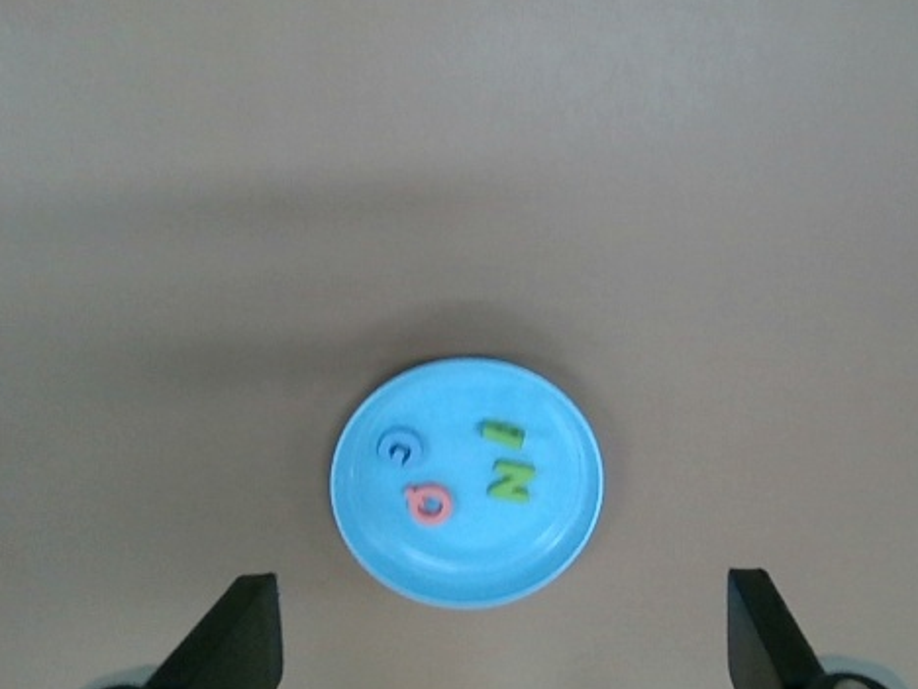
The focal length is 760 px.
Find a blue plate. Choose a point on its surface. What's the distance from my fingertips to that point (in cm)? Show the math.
Where the fingertips would meet: pixel (503, 584), depth: about 16.4 cm
Blue plate: pixel (467, 460), depth: about 56.9 cm
Forward = object depth - fingertip depth = 56.9 - 16.4 = 40.5 cm
Right of the fingertips: about -5.3 cm
Down from the fingertips: about 5.5 cm
Total distance = sqrt(forward^2 + right^2 + down^2) = sqrt(40.5^2 + (-5.3)^2 + 5.5^2) = 41.2 cm
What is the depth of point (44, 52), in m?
0.482
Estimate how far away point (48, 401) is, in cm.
53.6
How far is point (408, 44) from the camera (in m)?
0.500
